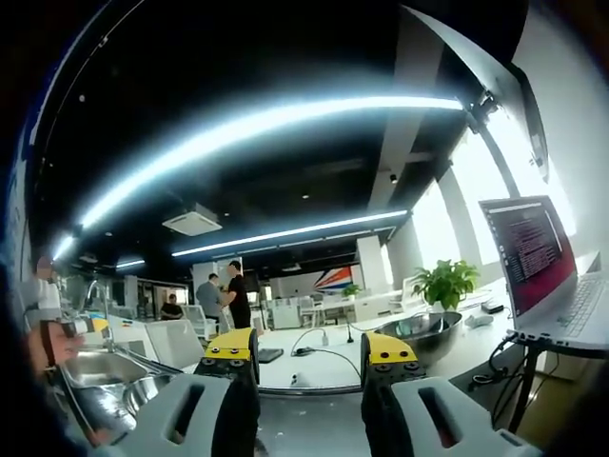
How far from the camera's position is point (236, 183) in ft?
10.10

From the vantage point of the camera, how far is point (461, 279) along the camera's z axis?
0.73 m

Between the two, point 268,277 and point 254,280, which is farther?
point 268,277

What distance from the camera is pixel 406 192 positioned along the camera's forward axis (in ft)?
13.89

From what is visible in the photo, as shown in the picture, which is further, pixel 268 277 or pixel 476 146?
pixel 268 277

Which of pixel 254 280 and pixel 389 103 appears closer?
pixel 389 103

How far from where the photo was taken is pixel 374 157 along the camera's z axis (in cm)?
306.1

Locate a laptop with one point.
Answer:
(542, 276)

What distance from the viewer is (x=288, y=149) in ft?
8.80

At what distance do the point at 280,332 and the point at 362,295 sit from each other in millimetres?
3447

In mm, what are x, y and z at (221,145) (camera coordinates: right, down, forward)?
(-1257, -1207, 2300)

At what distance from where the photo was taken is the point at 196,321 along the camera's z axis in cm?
252.9

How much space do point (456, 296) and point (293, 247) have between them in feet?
17.37

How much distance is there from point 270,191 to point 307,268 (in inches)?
110.95

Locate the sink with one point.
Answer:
[95,371]

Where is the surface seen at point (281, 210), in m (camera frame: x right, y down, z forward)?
(-0.708, -0.508, 4.166)

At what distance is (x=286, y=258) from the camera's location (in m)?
5.74

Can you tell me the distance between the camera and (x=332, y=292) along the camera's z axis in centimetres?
529.3

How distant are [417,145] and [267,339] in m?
3.39
